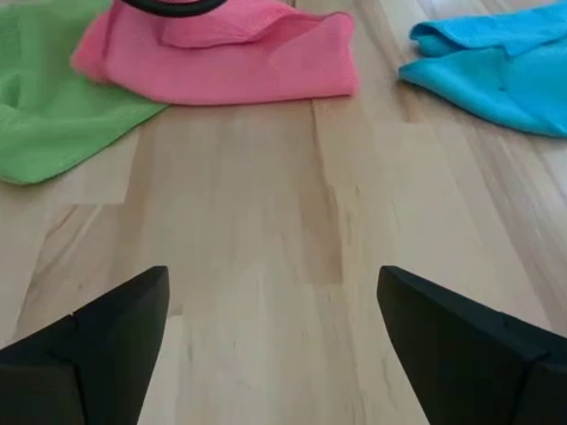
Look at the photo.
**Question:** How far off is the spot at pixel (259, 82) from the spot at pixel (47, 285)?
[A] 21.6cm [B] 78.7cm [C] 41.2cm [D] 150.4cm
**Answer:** [A] 21.6cm

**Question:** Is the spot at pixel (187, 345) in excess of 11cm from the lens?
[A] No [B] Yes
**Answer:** [B] Yes

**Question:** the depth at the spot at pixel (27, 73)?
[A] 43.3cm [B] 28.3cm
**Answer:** [B] 28.3cm

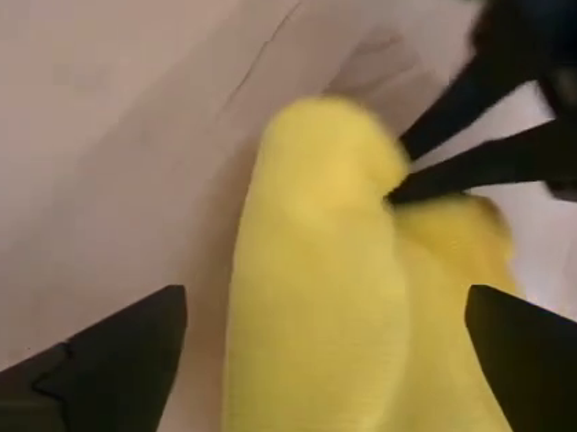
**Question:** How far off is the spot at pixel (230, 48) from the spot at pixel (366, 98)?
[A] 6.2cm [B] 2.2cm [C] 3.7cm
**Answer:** [A] 6.2cm

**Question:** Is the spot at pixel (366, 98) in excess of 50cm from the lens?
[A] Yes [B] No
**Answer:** [B] No

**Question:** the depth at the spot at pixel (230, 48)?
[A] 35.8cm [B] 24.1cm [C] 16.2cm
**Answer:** [C] 16.2cm

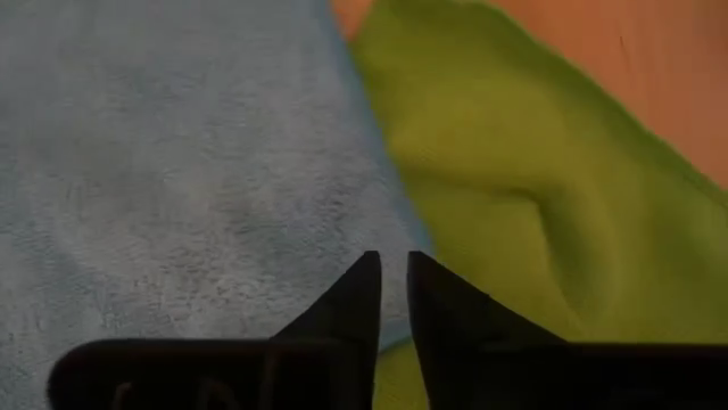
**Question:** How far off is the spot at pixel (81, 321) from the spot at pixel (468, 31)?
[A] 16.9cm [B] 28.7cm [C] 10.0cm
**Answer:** [A] 16.9cm

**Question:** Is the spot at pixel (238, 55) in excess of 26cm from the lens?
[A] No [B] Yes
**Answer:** [A] No

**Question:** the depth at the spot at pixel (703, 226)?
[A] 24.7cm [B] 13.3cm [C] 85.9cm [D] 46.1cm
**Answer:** [B] 13.3cm

